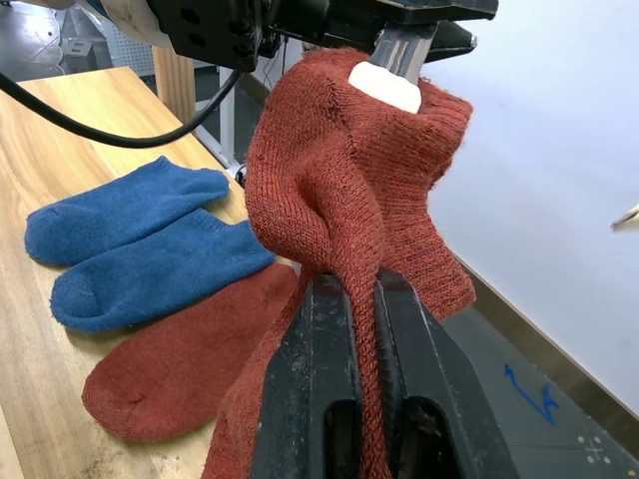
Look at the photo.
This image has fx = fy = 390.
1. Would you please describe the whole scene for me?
A rust red sock is being held up by black robotic grippers in front of the camera. Beside it, two blue socks and another rust red sock lie on a light wooden table. A pale, smooth surface and a dark grey area with blue markings are visible on the right.
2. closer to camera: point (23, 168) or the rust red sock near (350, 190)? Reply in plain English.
Closer: the rust red sock near (350, 190)
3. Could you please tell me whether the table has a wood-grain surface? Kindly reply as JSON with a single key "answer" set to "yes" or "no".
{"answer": "yes"}
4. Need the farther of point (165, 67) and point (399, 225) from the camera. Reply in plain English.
It would be point (165, 67).
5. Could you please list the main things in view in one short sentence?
In view are blue socks, rust red socks, black gripper parts, a black cable and a wooden table.
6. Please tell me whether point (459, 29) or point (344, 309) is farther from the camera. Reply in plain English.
The farther one is point (459, 29).
